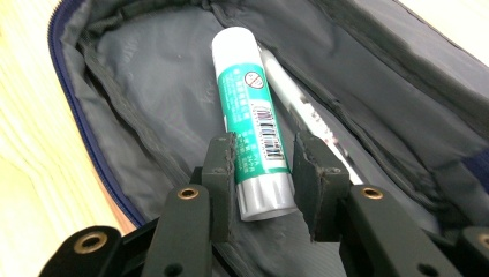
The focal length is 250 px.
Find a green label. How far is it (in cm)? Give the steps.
Location: (248, 110)
Edge pixels: (226, 126), (274, 116)
Size in the image = √((274 − 226)² + (126 − 116)²) = 49 px
True size ≈ 2.0 cm
Distance from the camera = focal length × true size / size in the image = 250 × 2.0 / 49 = 10.2 cm
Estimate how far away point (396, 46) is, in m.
0.11
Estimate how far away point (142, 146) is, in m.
0.11
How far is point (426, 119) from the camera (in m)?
0.11
